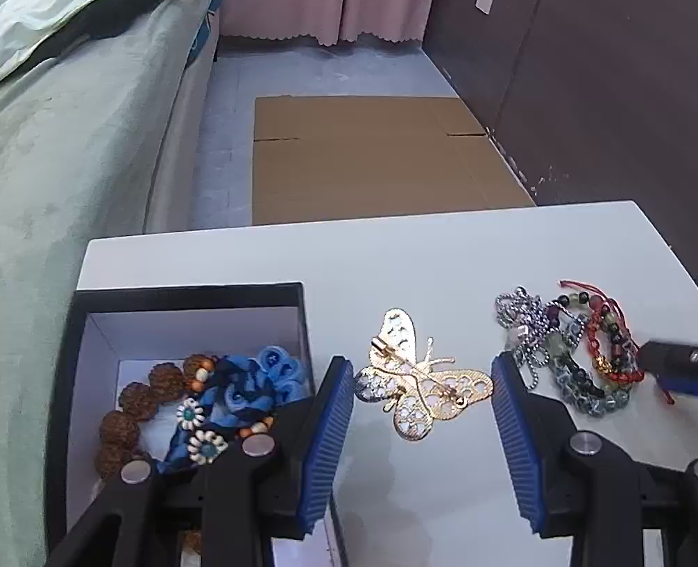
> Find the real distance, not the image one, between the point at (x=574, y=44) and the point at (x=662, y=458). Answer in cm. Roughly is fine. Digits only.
92
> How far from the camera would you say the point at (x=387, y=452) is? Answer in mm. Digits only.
192
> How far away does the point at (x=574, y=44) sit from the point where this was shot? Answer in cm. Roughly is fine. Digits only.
75
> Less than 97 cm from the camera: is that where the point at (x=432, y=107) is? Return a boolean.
false
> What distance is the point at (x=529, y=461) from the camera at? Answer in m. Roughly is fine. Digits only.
0.07
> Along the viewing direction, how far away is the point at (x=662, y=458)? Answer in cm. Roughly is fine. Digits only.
18
